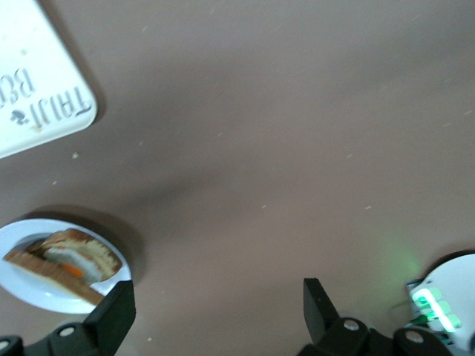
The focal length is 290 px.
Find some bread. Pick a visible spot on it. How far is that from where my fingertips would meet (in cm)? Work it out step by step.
Where the fingertips would meet: at (220, 283), depth ~ 16.4 cm
Bread: at (48, 271), depth ~ 39.1 cm
Ahead = object depth - fingertip depth = 39.1 - 16.4 = 22.7 cm
Right of the fingertips ~ -25.1 cm
Down from the fingertips ~ 6.7 cm
Distance = sqrt(ahead**2 + right**2 + down**2) = sqrt(22.7**2 + (-25.1)**2 + 6.7**2) = 34.5 cm
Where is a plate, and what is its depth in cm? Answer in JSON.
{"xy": [28, 288], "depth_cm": 48.2}
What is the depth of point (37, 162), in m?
0.393
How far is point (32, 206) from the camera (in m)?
0.432
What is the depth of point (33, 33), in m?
0.306
